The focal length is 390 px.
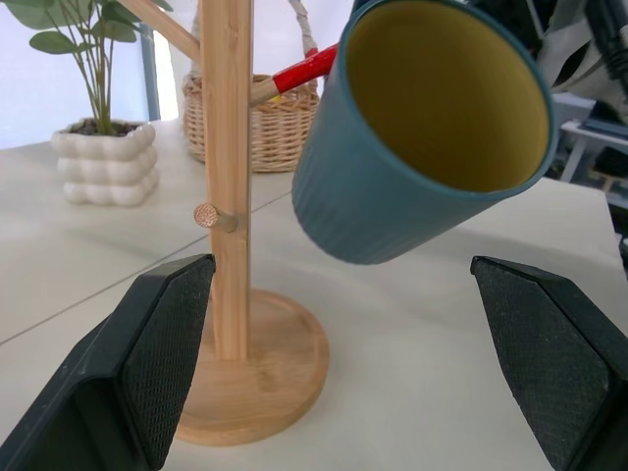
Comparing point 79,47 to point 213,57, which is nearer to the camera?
point 213,57

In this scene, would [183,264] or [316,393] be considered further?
[316,393]

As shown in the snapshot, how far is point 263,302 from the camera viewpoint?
0.294 meters

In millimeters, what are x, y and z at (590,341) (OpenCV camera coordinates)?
(45, 17, 62)

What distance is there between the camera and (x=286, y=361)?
24.8 centimetres

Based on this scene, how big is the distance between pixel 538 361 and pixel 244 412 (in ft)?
0.591

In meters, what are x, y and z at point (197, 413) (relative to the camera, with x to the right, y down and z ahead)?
(-0.064, 0.099, 0.214)

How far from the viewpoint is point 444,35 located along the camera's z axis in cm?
14.7

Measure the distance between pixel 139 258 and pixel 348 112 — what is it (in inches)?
11.95

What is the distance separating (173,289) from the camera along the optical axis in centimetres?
7.5

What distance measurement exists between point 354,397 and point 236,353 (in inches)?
3.08

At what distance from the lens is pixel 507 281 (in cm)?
8.8

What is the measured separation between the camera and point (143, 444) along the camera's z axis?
6.4 centimetres

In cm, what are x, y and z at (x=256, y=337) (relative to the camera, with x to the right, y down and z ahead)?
(-3.9, 6.9, 26.5)

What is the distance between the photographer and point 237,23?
0.502 ft

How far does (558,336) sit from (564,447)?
0.062ft

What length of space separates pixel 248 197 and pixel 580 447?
0.524 feet

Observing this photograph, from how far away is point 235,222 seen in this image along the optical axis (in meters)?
0.194

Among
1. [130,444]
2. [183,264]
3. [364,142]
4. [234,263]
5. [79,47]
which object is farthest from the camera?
[79,47]

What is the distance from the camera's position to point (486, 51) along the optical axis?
0.146m

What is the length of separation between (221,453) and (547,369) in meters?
0.183

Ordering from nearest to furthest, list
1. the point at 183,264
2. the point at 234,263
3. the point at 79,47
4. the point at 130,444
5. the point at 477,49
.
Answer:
the point at 130,444
the point at 183,264
the point at 477,49
the point at 234,263
the point at 79,47
